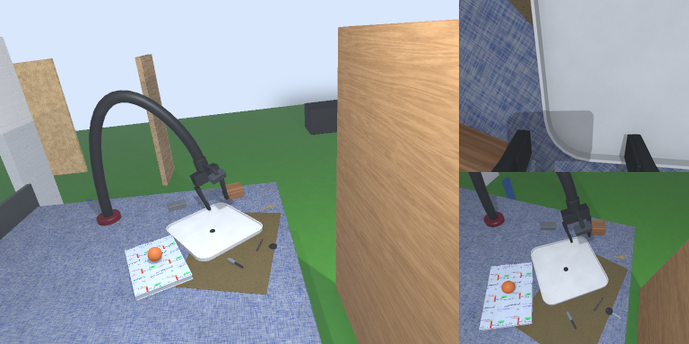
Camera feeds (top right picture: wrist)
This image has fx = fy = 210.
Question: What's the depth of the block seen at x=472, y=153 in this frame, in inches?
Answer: 7

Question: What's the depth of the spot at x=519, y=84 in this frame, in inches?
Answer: 7

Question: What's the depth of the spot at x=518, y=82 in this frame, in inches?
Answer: 7

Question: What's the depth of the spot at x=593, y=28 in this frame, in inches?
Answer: 6

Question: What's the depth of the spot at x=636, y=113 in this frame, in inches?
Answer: 6

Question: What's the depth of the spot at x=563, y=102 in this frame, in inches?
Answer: 7

